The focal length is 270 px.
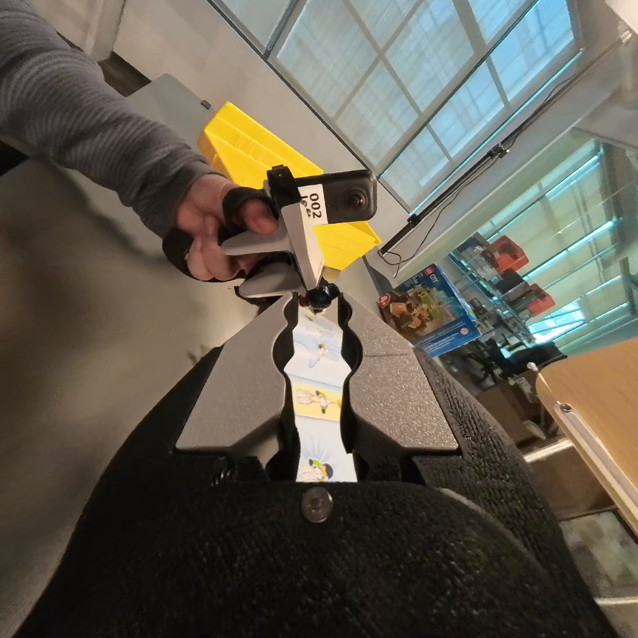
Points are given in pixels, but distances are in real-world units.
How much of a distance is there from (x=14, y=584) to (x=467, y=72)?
12.617 feet

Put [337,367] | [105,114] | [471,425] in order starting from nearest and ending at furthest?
[471,425], [105,114], [337,367]

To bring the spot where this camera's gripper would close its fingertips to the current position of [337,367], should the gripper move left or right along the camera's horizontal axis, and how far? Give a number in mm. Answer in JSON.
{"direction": "right", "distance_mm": 21}

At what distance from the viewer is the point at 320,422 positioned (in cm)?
26.9

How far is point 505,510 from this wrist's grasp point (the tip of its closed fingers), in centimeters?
11.9

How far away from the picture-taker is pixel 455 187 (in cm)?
89.6

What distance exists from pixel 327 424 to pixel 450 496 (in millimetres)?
233

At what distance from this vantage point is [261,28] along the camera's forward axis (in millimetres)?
2109

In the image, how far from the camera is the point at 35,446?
0.135 meters

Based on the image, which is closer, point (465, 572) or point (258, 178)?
point (465, 572)

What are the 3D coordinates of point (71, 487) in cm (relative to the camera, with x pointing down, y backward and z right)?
(8.5, -13.5, -12.5)

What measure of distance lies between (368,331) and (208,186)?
0.604 ft

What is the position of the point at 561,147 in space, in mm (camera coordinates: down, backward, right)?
(-1833, -2858, 2585)

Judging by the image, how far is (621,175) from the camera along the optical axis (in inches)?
139.45

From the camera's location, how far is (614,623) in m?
1.990

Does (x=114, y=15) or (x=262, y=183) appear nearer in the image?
(x=262, y=183)

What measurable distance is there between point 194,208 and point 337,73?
3057 mm

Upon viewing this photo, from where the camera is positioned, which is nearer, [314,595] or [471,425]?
[314,595]

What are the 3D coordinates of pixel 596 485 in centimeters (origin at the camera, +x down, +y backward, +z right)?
(119.3, -191.3, 198.7)

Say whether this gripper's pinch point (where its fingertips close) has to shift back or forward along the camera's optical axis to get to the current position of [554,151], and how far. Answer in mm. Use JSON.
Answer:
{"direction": "forward", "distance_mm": 2737}

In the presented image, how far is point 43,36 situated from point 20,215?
0.136 m

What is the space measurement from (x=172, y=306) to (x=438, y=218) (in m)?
3.824

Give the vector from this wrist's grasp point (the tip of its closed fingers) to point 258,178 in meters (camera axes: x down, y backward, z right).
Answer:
(-0.253, -0.354, -0.115)

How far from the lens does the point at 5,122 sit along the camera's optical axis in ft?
0.679

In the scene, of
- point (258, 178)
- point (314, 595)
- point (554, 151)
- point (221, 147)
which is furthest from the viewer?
point (554, 151)

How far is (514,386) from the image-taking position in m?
2.485

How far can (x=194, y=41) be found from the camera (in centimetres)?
204.5
